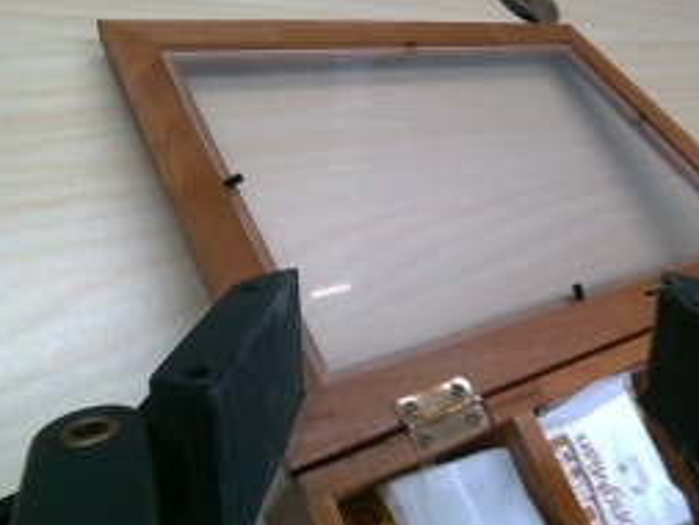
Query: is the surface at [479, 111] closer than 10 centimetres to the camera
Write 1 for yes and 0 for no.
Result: 0
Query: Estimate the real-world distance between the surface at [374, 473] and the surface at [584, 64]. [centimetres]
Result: It comes to 27.5 centimetres.
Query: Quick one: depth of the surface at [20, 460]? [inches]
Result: Its depth is about 6.8 inches.
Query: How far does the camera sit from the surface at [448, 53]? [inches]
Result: Roughly 12.7 inches.
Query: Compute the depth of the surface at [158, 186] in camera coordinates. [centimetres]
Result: 23.2 centimetres, roughly.
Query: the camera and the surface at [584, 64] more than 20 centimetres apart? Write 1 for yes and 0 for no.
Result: 1
